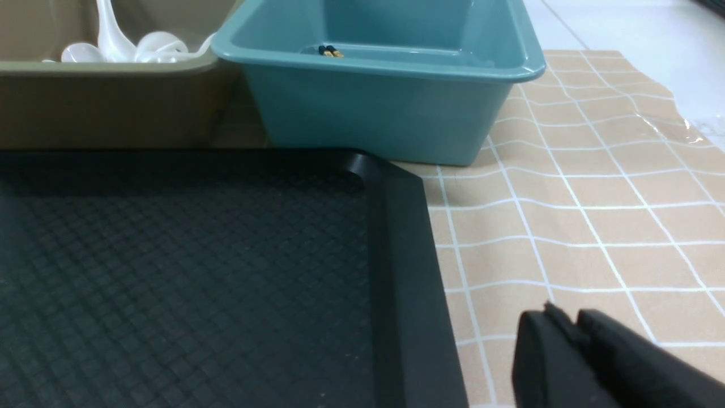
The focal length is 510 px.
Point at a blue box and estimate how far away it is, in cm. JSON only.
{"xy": [401, 101], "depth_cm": 37.0}
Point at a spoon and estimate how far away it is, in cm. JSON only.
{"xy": [81, 51], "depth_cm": 51.0}
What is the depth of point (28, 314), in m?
0.295
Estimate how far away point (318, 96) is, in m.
0.374
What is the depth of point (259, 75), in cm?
36.5
